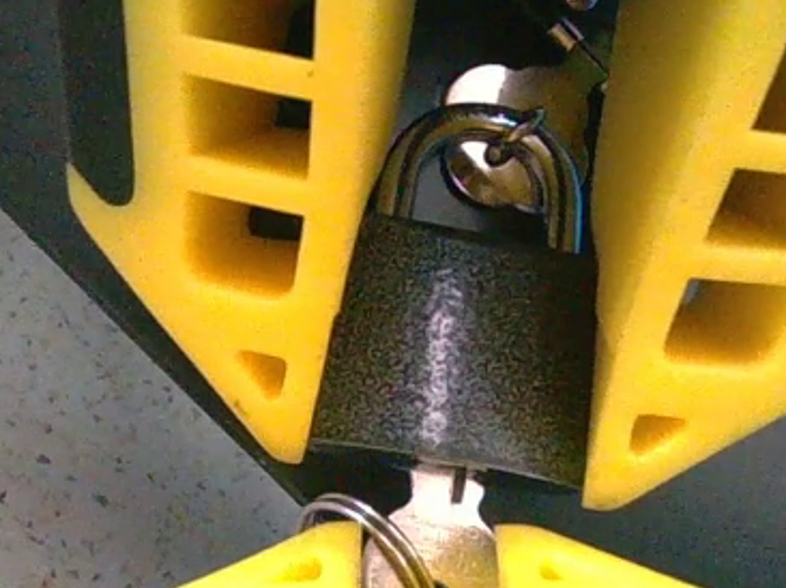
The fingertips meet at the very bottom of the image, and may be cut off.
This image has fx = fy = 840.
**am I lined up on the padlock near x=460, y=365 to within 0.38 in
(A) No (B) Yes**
(A) No

